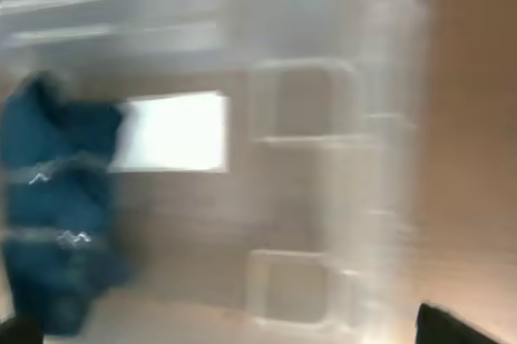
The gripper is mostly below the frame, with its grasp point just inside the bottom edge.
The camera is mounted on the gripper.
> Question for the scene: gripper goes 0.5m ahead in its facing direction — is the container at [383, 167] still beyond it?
No.
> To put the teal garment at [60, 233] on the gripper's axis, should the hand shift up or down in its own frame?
down
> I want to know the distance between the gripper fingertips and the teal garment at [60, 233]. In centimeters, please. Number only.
27.0
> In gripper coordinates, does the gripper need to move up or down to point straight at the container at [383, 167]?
down
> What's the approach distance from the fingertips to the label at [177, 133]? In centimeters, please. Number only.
27.9
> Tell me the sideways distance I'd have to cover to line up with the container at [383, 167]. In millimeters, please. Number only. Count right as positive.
146
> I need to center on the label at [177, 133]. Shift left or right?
left
